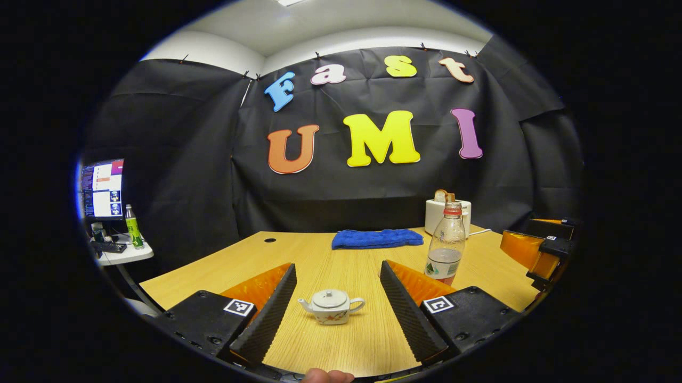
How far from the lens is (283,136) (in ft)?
2.831

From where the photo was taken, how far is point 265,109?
896mm

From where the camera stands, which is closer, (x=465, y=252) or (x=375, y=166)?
(x=465, y=252)

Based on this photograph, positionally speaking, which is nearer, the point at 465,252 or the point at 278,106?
the point at 465,252

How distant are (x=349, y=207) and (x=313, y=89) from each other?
0.818 m

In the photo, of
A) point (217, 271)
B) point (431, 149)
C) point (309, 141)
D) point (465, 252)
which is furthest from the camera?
point (309, 141)

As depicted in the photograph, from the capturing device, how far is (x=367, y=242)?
565 mm

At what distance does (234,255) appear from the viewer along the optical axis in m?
0.480

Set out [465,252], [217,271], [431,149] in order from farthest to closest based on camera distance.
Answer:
[431,149]
[465,252]
[217,271]

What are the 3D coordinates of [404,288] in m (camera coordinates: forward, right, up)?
(0.091, 0.043, -0.070)

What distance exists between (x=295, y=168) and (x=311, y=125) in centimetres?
27.8

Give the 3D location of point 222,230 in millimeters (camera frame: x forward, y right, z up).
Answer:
(781, -661, -222)

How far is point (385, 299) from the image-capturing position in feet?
0.856

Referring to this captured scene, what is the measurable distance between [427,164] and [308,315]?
28.80 inches

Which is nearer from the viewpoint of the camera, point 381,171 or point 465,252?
point 465,252

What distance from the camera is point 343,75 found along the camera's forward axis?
0.778 m

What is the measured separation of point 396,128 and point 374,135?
0.114m

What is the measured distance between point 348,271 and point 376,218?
0.383 metres

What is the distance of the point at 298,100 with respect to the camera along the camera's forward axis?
85.6 cm

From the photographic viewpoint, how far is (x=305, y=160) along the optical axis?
81.6 cm

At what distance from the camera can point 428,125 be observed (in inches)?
25.68

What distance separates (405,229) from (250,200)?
32.74 inches

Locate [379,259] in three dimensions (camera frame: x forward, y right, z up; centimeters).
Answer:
(45.7, 11.6, -21.4)
